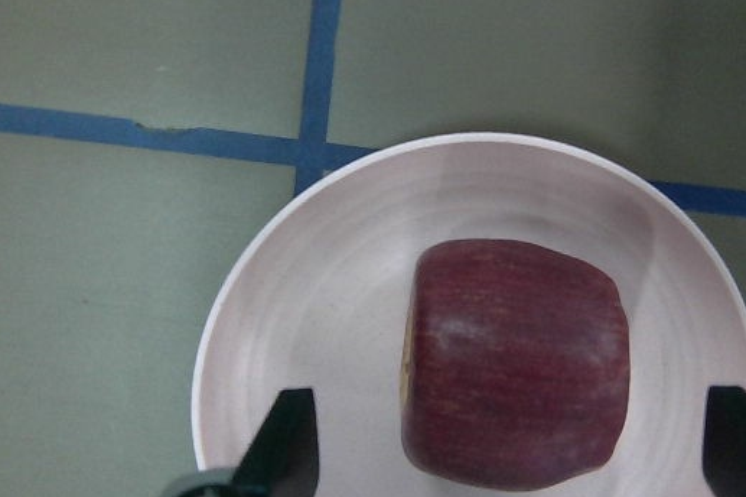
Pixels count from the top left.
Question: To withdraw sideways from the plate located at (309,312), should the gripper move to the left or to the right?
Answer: right

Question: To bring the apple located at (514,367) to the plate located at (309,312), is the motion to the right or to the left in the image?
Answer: left

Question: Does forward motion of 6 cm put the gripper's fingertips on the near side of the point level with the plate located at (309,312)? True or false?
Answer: true

